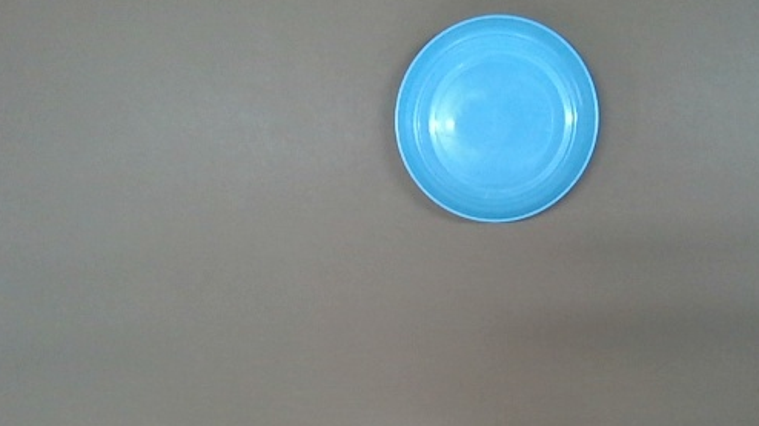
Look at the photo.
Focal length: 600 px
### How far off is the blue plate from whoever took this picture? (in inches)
23.6

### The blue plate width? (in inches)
7.8

